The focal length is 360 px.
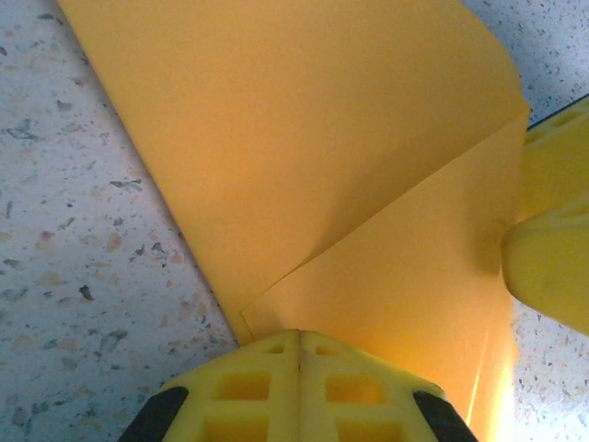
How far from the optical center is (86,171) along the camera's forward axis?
0.082 meters

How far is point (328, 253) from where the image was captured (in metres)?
0.102

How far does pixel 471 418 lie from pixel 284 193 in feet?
0.313

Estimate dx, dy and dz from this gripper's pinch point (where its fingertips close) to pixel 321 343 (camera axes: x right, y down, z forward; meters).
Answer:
(0.005, -0.006, -0.010)

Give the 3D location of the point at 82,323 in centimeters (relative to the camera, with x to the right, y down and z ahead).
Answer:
(-4.6, 2.3, 7.8)

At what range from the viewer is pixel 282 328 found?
9.4 cm

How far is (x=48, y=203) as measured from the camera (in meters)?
0.078

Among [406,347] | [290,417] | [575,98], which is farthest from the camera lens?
[575,98]

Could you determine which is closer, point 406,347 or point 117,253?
point 117,253

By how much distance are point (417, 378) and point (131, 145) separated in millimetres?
82

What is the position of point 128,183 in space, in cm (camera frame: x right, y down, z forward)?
(-4.0, -0.9, 8.5)

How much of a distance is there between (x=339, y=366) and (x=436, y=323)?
55mm

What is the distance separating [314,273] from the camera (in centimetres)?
10.0

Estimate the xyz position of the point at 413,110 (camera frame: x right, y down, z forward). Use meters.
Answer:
(0.041, -0.038, 0.124)

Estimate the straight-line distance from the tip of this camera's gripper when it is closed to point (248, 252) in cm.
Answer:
2.9

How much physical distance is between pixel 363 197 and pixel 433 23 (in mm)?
78

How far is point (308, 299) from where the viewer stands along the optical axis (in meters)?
0.098

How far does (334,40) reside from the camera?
0.114 metres

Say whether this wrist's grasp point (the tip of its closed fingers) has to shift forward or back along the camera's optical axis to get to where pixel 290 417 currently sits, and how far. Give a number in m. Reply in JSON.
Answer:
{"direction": "back", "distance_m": 0.036}

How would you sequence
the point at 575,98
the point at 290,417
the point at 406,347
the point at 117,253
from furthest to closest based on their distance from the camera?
the point at 575,98
the point at 406,347
the point at 117,253
the point at 290,417

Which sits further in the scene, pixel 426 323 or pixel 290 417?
pixel 426 323

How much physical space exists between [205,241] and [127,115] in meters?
0.036

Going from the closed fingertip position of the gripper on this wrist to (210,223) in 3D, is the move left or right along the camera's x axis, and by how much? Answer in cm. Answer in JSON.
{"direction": "left", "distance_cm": 2.3}

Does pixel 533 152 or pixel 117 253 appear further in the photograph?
pixel 533 152

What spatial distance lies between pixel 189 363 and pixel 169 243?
1.14 inches

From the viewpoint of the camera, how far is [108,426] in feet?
0.252

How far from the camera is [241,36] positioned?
0.101 meters
